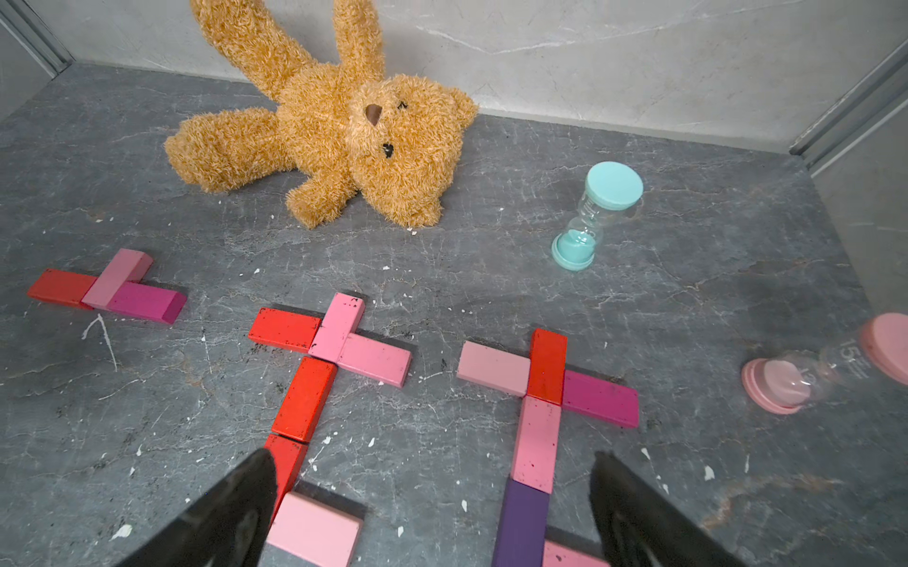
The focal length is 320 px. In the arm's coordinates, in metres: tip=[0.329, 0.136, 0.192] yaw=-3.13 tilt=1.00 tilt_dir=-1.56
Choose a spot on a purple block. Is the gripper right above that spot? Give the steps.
Purple block: pixel (525, 509)
Where the gripper would land: (439, 479)
Gap right in the picture ≈ 0.063 m
Gap up in the picture ≈ -0.017 m
Picture right, in the arm's axes = (cos(yaw), sin(yaw)) = (cos(-3.13), sin(-3.13)) = (-1.000, -0.012)
Picture up, in the arm's axes = (-sin(yaw), cos(yaw)) = (0.012, -1.000)
Move = gap right · picture right + gap up · picture up = 0.063 · (-1.000, -0.012) + (-0.017) · (0.012, -1.000) = (-0.063, 0.016) m
Goal = tip + move = (0.329, 0.136) + (-0.063, 0.016) = (0.266, 0.152) m
Distance to move = √((-0.063)² + 0.016²) = 0.065 m
Lined up (within 0.02 m)? 0.065 ≥ 0.02, so no
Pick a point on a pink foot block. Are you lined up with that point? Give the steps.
Pink foot block: pixel (496, 369)
Where the gripper would land: (439, 479)
Gap right in the picture ≈ 0.050 m
Gap up in the picture ≈ 0.077 m
Picture right, in the arm's axes = (cos(yaw), sin(yaw)) = (cos(-3.13), sin(-3.13)) = (-1.000, -0.012)
Picture up, in the arm's axes = (-sin(yaw), cos(yaw)) = (0.012, -1.000)
Move = gap right · picture right + gap up · picture up = 0.050 · (-1.000, -0.012) + 0.077 · (0.012, -1.000) = (-0.049, -0.078) m
Goal = tip + move = (0.329, 0.136) + (-0.049, -0.078) = (0.280, 0.058) m
Distance to move = √((-0.049)² + (-0.078)²) = 0.092 m
Lined up (within 0.02 m)? 0.092 ≥ 0.02, so no
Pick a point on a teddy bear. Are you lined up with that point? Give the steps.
Teddy bear: pixel (370, 133)
Where the gripper would land: (439, 479)
Gap right in the picture ≈ -0.064 m
Gap up in the picture ≈ 0.257 m
Picture right, in the arm's axes = (cos(yaw), sin(yaw)) = (cos(-3.13), sin(-3.13)) = (-1.000, -0.012)
Picture up, in the arm's axes = (-sin(yaw), cos(yaw)) = (0.012, -1.000)
Move = gap right · picture right + gap up · picture up = -0.064 · (-1.000, -0.012) + 0.257 · (0.012, -1.000) = (0.067, -0.256) m
Goal = tip + move = (0.329, 0.136) + (0.067, -0.256) = (0.396, -0.120) m
Distance to move = √(0.067² + (-0.256)²) = 0.265 m
Lined up (within 0.02 m)? 0.265 ≥ 0.02, so no
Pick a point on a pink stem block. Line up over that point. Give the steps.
Pink stem block: pixel (127, 268)
Where the gripper would land: (439, 479)
Gap right in the picture ≈ -0.319 m
Gap up in the picture ≈ 0.173 m
Picture right, in the arm's axes = (cos(yaw), sin(yaw)) = (cos(-3.13), sin(-3.13)) = (-1.000, -0.012)
Picture up, in the arm's axes = (-sin(yaw), cos(yaw)) = (0.012, -1.000)
Move = gap right · picture right + gap up · picture up = -0.319 · (-1.000, -0.012) + 0.173 · (0.012, -1.000) = (0.321, -0.169) m
Goal = tip + move = (0.329, 0.136) + (0.321, -0.169) = (0.650, -0.033) m
Distance to move = √(0.321² + (-0.169)²) = 0.363 m
Lined up to begin with (within 0.02 m)? 0.363 ≥ 0.02, so no
